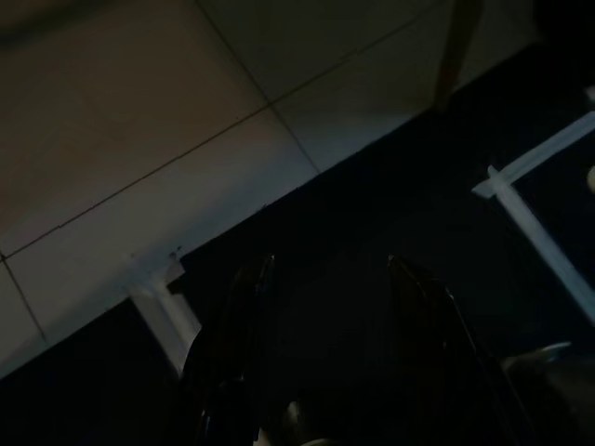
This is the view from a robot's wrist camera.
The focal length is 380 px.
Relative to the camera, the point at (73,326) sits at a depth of 63 centimetres.
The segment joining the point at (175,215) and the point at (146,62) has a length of 35 centimetres.
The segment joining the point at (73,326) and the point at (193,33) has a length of 62 centimetres.
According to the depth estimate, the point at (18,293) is 64 centimetres from the camera.
